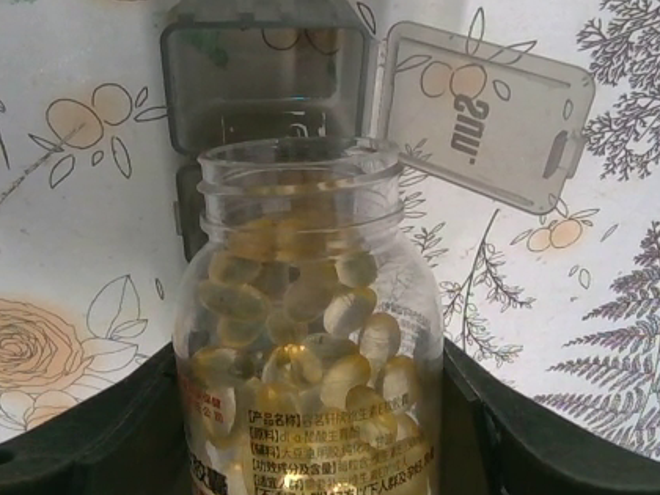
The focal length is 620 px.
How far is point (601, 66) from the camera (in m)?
0.15
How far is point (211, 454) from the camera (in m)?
0.10
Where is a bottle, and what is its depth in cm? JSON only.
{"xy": [310, 335], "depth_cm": 9.8}
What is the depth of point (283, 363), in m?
0.10
